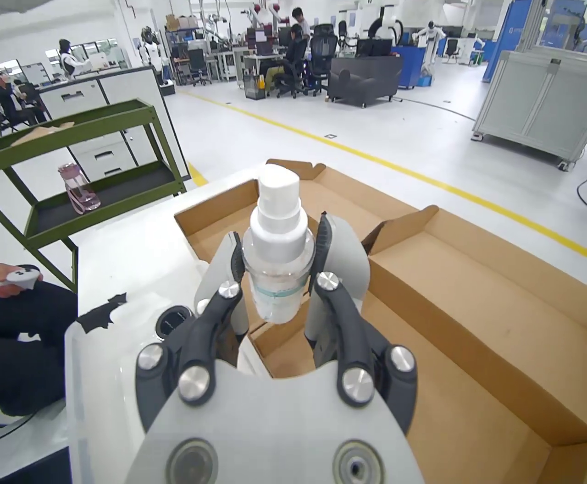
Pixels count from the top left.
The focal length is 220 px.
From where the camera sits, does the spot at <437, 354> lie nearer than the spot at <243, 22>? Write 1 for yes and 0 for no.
1
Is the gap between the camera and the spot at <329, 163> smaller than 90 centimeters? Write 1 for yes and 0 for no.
0
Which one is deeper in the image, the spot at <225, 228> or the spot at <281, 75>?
The spot at <281, 75>.
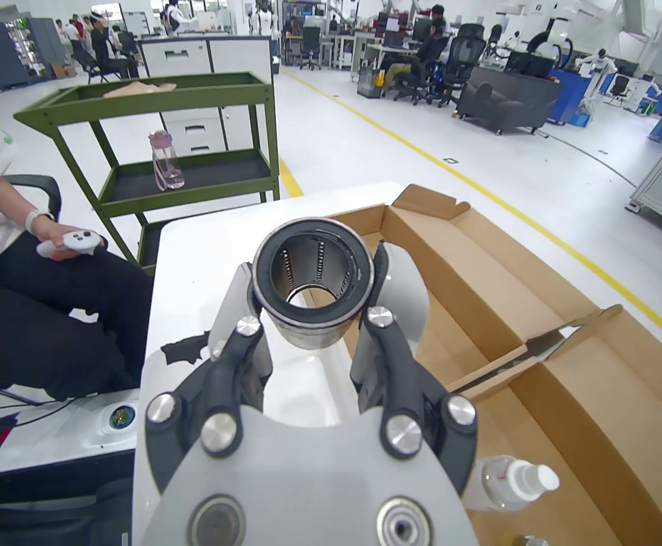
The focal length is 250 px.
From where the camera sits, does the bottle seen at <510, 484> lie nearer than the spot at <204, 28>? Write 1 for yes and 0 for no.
1
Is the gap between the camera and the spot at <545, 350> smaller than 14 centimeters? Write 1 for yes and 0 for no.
0
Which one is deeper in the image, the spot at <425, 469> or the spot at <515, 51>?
The spot at <515, 51>.
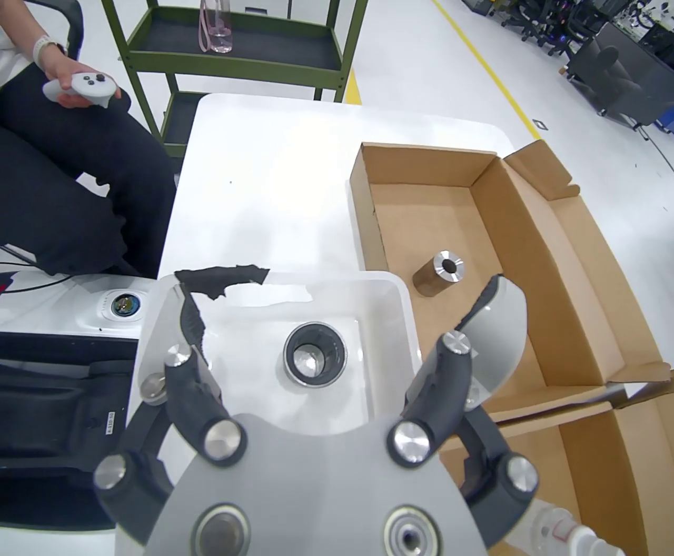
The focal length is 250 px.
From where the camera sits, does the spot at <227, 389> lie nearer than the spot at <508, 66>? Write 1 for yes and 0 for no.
1
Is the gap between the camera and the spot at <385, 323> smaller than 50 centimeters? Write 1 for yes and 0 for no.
1
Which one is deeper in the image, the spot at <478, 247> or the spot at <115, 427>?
The spot at <115, 427>.
